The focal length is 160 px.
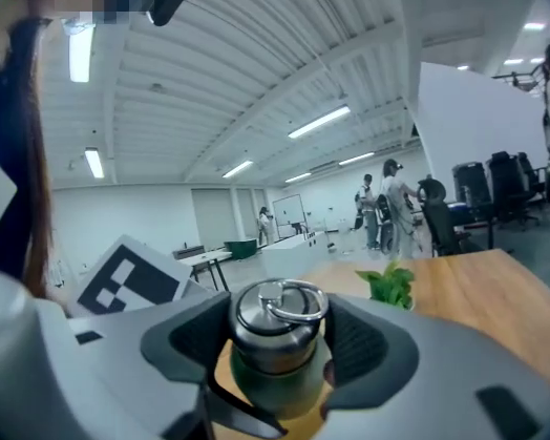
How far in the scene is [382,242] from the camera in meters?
2.14

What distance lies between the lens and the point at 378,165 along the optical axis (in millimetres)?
4206

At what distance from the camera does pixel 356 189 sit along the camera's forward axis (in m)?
4.52

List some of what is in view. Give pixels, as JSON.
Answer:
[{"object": "steel lid", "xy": [278, 316]}]

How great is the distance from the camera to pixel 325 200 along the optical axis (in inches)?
197.13

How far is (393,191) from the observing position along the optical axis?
1615mm

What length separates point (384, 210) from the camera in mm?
1956
